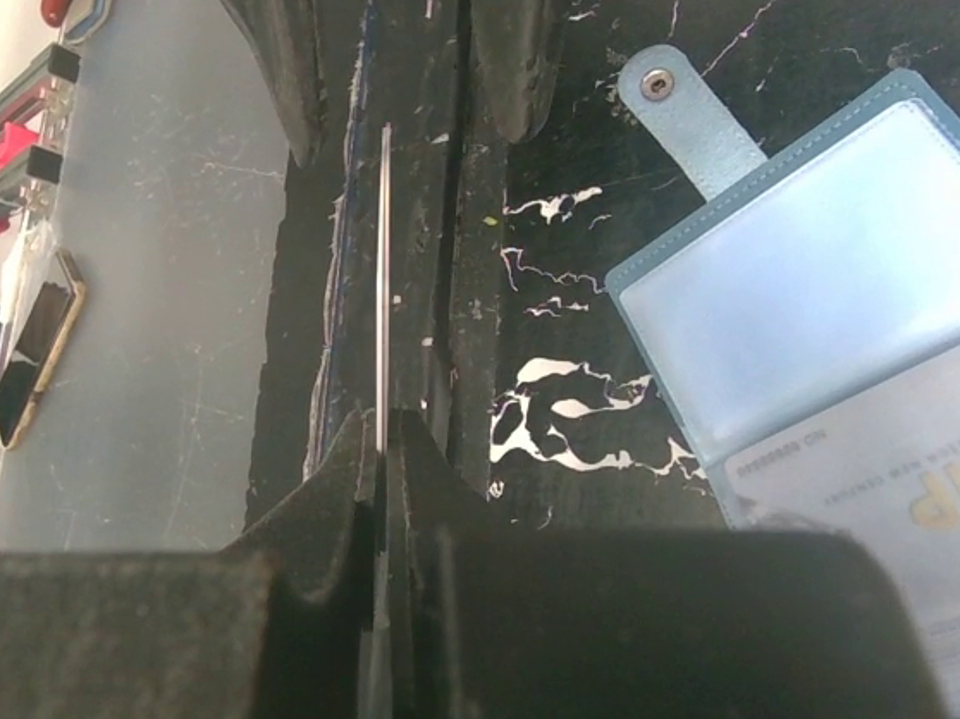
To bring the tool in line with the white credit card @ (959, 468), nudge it right.
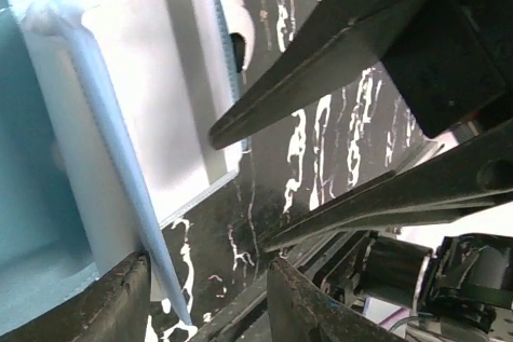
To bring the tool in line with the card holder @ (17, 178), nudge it left.
